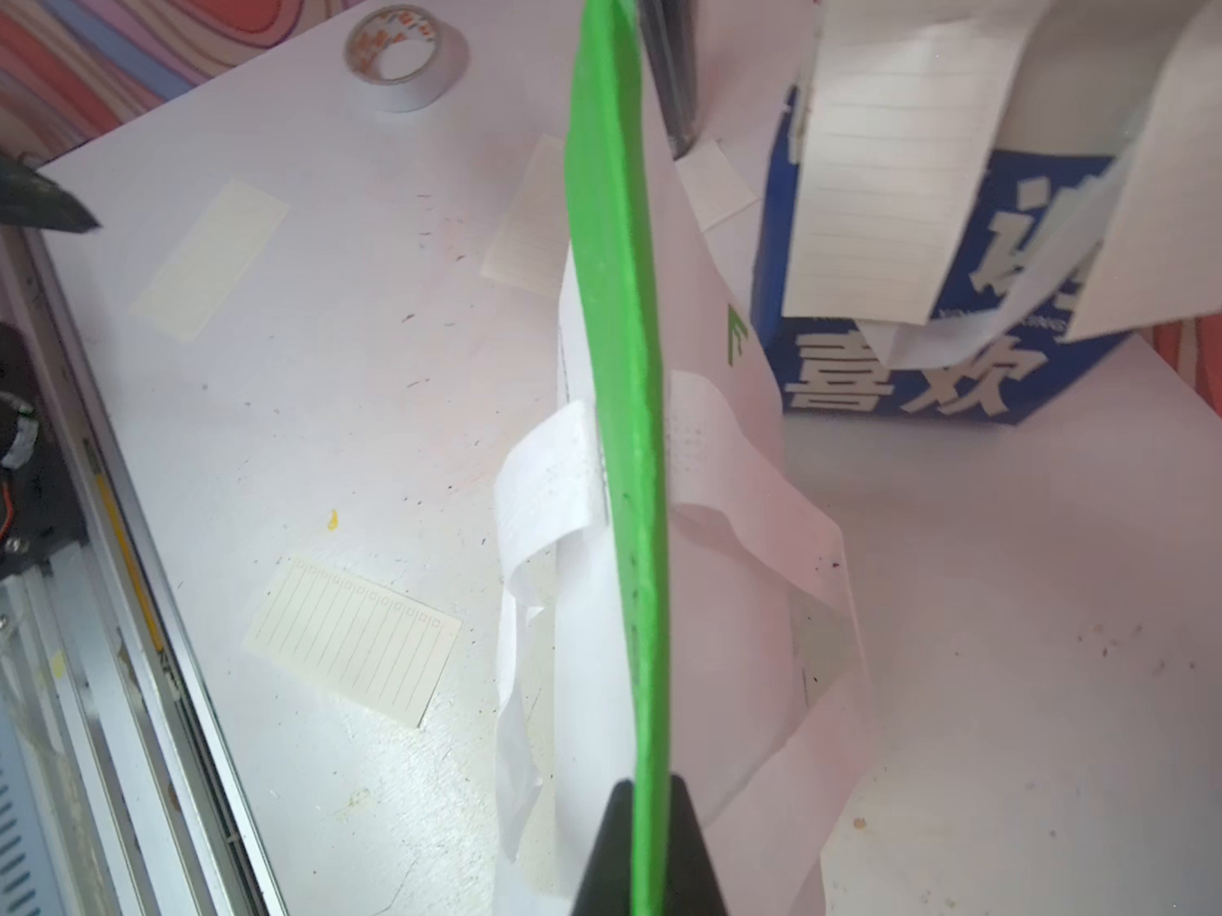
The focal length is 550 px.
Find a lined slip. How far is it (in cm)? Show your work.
Position in the image: (338, 629)
Edge pixels: (265, 599), (439, 675)
Size in the image = √((439 − 265)² + (675 − 599)²) = 190 px
Actual size ≈ 13.7 cm
Depth = focal length × actual size ÷ size in the image = 550 × 13.7 ÷ 190 = 39.7 cm
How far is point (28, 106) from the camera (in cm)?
51.6
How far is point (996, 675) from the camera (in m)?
0.366
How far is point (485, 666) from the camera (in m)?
0.375
